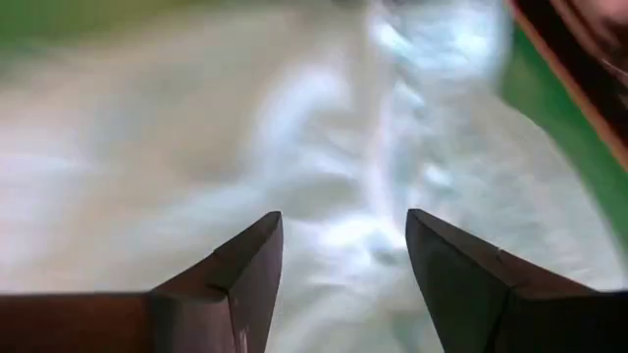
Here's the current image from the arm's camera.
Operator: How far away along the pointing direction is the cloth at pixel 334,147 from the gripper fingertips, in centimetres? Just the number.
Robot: 8.2
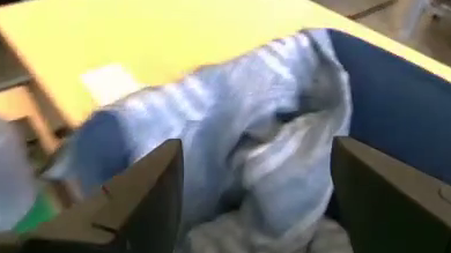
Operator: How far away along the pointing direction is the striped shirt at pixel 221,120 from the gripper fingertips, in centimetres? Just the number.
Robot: 19.3
